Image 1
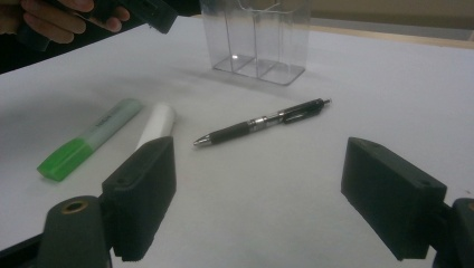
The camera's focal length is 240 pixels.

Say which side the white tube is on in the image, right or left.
Left
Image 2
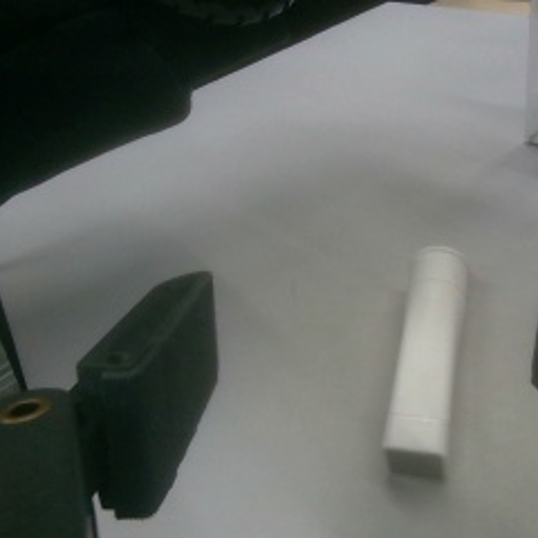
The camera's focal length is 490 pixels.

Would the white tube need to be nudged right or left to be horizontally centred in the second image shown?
Left
